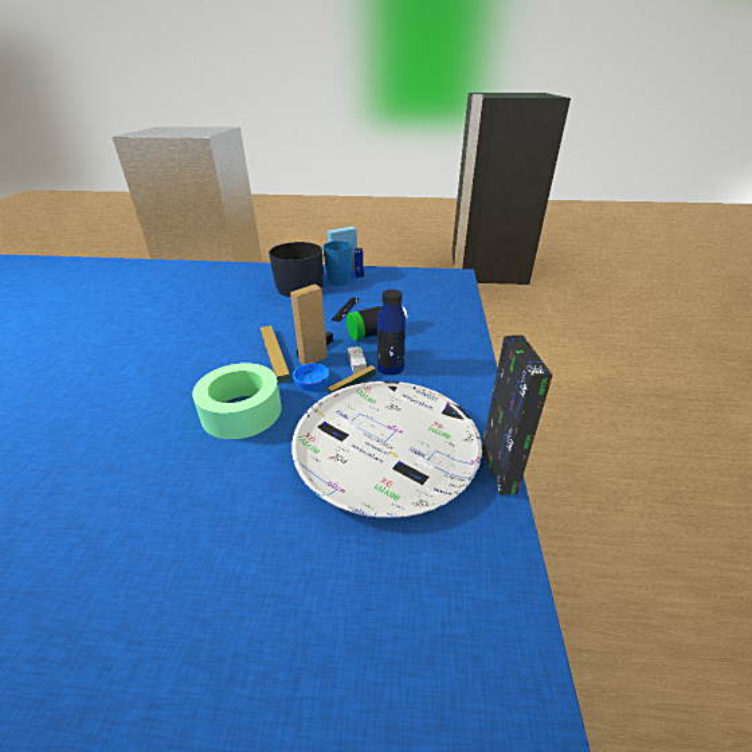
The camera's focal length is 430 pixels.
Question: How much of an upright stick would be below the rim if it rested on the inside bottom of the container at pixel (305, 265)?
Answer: About 8.6 cm.

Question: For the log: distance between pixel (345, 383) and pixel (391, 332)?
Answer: About 10.6 cm.

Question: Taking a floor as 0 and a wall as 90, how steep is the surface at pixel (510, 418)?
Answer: About 90 deg.

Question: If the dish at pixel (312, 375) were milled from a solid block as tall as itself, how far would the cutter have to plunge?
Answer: About 1.2 cm.

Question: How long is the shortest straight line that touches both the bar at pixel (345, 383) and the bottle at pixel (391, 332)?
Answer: About 1.1 cm.

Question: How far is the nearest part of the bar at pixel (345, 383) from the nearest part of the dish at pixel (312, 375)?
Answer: About 1.9 cm.

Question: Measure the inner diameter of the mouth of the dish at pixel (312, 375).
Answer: About 5.3 cm.

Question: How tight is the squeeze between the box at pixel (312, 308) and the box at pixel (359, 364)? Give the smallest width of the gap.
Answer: About 3.7 cm.

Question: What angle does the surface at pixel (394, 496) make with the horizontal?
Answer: About 3 deg.

